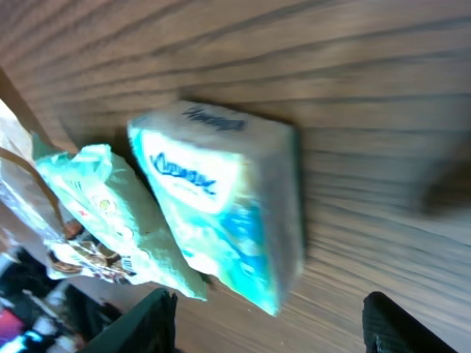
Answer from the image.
Width-wise, the packet near (215, 153) comes in at 5.2 centimetres.
